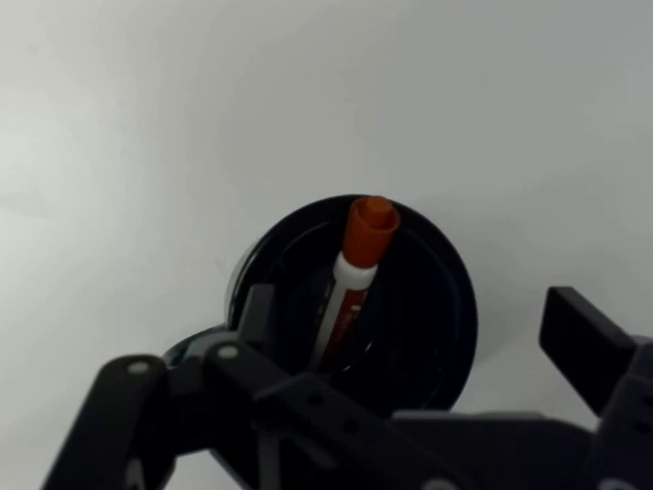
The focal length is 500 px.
Give the depth of the spot at <364, 148> relative to the camera. (in mm) Answer in a sentence.
Answer:
By my estimate, the spot at <364, 148> is 294 mm from the camera.
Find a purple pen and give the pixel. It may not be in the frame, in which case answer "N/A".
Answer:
N/A
is there a marker here
Return a boolean.
Answer:
true
